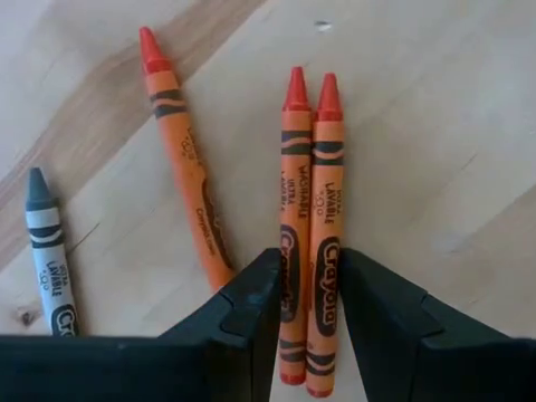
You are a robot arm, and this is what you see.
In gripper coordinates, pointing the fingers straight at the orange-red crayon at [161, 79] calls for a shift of 4 centimetres to the left and 5 centimetres up.
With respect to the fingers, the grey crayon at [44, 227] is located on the left.
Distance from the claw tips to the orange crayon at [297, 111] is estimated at 5 centimetres.
